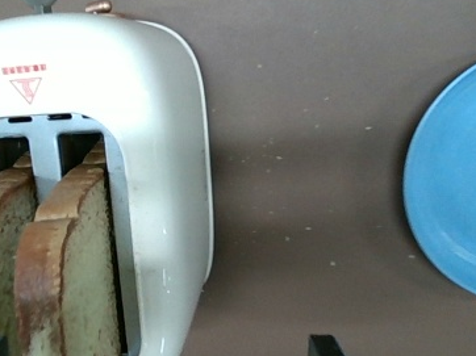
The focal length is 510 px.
Q: If this image were spun half a turn, would the gripper appear left of the toaster? Answer in JSON.
A: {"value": "yes"}
Q: If the photo were mistakenly rotated 180 degrees and then flipped top-to-bottom, which side of centre would the toaster be on, right or left? Answer in JSON.
A: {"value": "right"}
